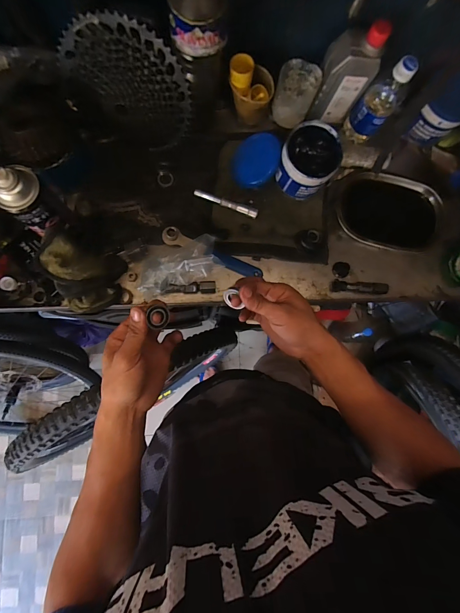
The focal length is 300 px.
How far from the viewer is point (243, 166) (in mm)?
579

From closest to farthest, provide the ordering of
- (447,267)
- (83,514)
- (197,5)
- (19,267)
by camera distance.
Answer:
(83,514) < (197,5) < (19,267) < (447,267)

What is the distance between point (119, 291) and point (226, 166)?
0.313 m

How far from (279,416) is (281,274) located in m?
0.266

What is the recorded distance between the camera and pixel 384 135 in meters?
0.606

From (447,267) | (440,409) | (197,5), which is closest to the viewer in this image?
(197,5)

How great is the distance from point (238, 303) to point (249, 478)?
0.200m

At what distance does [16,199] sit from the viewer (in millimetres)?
399

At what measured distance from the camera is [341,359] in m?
0.380

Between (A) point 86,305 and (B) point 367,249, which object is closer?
(A) point 86,305

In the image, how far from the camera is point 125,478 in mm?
356

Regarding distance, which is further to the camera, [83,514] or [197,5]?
[197,5]

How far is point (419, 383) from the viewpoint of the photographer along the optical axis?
1023mm

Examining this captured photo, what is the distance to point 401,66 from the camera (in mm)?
470

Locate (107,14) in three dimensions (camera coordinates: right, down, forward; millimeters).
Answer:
(-163, -388, 401)

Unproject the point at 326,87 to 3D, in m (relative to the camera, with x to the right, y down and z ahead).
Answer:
(0.168, -0.382, 0.525)

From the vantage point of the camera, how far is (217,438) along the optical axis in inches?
14.89

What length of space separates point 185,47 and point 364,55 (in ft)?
0.930

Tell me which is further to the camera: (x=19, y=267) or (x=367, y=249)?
(x=367, y=249)

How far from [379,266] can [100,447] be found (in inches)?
22.30

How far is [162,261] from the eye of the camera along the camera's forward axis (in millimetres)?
512

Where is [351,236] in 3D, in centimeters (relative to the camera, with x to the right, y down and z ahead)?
(24.0, -13.9, 59.7)

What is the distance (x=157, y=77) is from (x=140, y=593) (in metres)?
0.599
